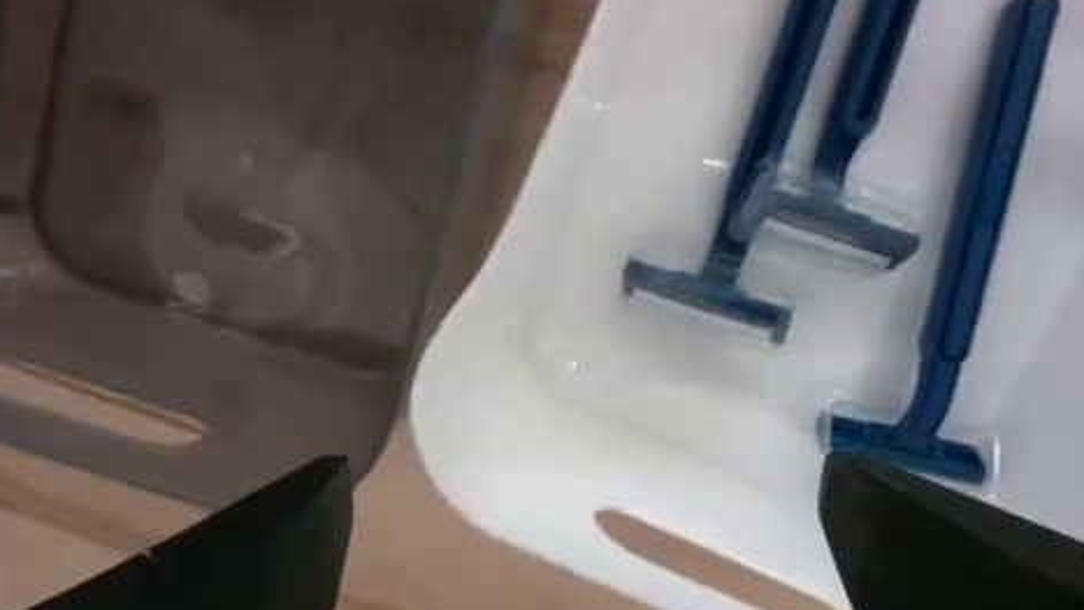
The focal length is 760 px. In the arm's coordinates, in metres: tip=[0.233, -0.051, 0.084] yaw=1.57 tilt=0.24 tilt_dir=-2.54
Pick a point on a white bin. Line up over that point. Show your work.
White bin: at (560, 451)
Spot straight below the gripper: (623, 382)
Offset right in the picture ≈ -0.016 m
Offset up in the picture ≈ -0.019 m
Picture right, in the arm's axes = (cos(yaw), sin(yaw)) = (cos(1.57), sin(1.57)) = (0.001, 1.000)
Picture up, in the arm's axes = (-sin(yaw), cos(yaw)) = (-1.000, 0.001)
Move = offset right * picture right + offset up * picture up = -0.016 * (0.001, 1.000) + (-0.019) * (-1.000, 0.001) = (0.019, -0.016) m
Target = tip + move = (0.233, -0.051) + (0.019, -0.016) = (0.252, -0.067) m
Distance to move = sqrt(0.019^2 + (-0.016)^2) = 0.025 m
Lined up before the move (within 0.02 m)? 0.025 >= 0.02, so no
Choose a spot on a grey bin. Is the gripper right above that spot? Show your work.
Grey bin: at (145, 212)
Spot straight below the gripper: (623, 382)
Offset right in the picture ≈ -0.131 m
Offset up in the picture ≈ 0.045 m
Picture right, in the arm's axes = (cos(yaw), sin(yaw)) = (cos(1.57), sin(1.57)) = (0.001, 1.000)
Picture up, in the arm's axes = (-sin(yaw), cos(yaw)) = (-1.000, 0.001)
Move = offset right * picture right + offset up * picture up = -0.131 * (0.001, 1.000) + 0.045 * (-1.000, 0.001) = (-0.045, -0.131) m
Target = tip + move = (0.233, -0.051) + (-0.045, -0.131) = (0.188, -0.182) m
Distance to move = sqrt((-0.045)^2 + (-0.131)^2) = 0.139 m
Lined up (within 0.02 m)? 0.139 >= 0.02, so no
